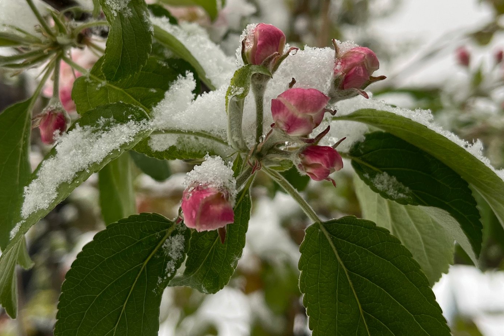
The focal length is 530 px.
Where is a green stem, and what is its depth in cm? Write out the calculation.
Location: (294, 194)
Edge pixels: (268, 168), (321, 223)
Span in pixels = √((321 - 268)² + (223 - 168)²) = 76 px
True span ≈ 1.9 cm
Distance from the camera = focal length · true span / span in pixels = 530 · 1.9 / 76 = 13.2 cm
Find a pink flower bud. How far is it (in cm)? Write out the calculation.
Location: (298, 110)
Edge pixels: (273, 119), (330, 99)
Span in pixels = √((330 - 273)² + (119 - 99)²) = 60 px
True span ≈ 1.3 cm
Distance from the camera = focal length · true span / span in pixels = 530 · 1.3 / 60 = 11.5 cm
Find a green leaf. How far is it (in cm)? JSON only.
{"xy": [468, 170], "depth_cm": 12.2}
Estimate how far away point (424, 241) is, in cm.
15.2
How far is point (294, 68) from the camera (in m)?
0.126
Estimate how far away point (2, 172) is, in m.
0.145
